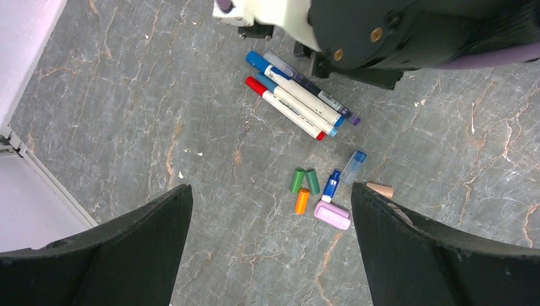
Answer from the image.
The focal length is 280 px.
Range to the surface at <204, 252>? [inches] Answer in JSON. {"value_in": 16.2}
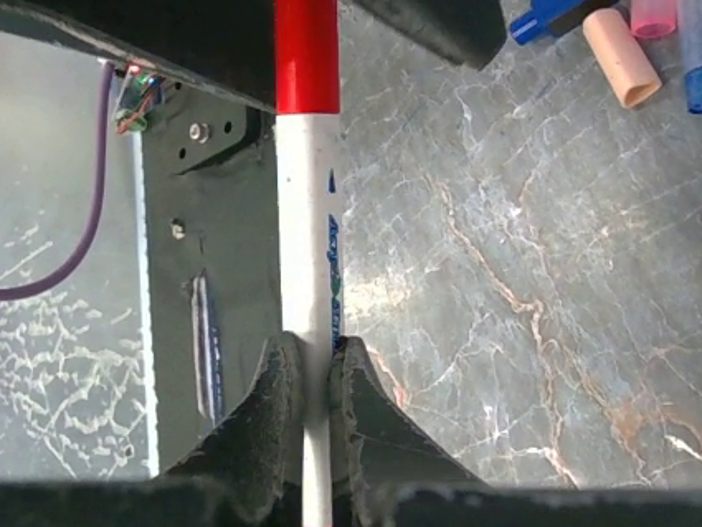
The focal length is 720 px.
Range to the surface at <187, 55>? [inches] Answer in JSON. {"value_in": 5.5}
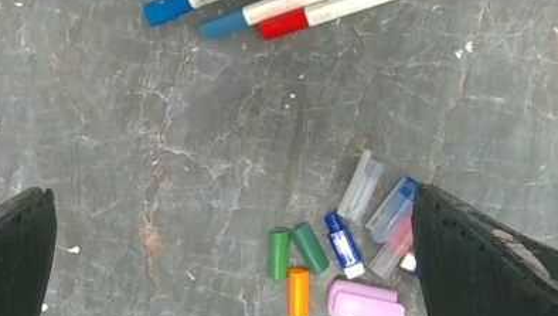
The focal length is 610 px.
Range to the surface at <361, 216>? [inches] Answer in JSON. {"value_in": 15.1}
